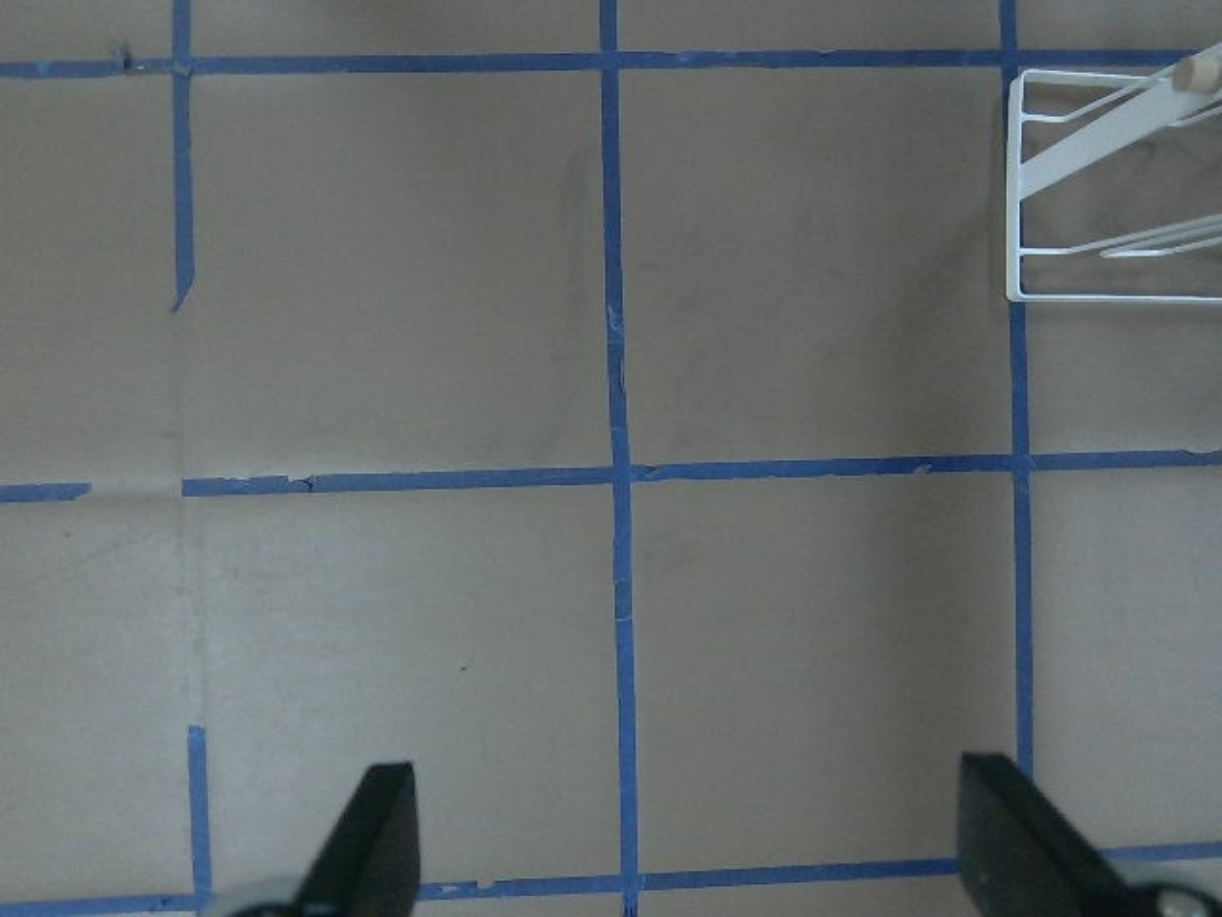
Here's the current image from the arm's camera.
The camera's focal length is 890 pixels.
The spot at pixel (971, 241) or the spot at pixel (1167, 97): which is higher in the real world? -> The spot at pixel (1167, 97) is higher.
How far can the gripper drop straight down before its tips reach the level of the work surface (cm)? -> I'd estimate 35.8 cm.
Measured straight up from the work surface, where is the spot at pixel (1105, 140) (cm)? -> It's 9.7 cm up.
